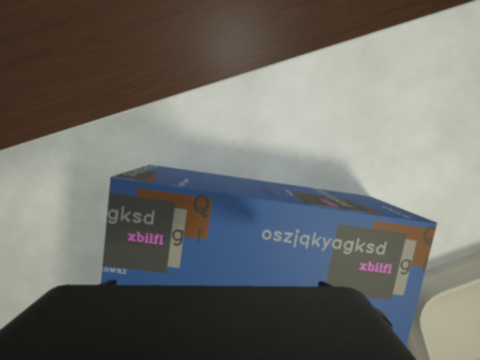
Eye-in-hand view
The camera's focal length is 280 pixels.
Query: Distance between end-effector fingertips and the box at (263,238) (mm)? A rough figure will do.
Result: approx. 59 mm
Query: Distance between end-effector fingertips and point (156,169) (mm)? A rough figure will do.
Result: approx. 143 mm
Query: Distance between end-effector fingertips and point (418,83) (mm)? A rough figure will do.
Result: approx. 281 mm
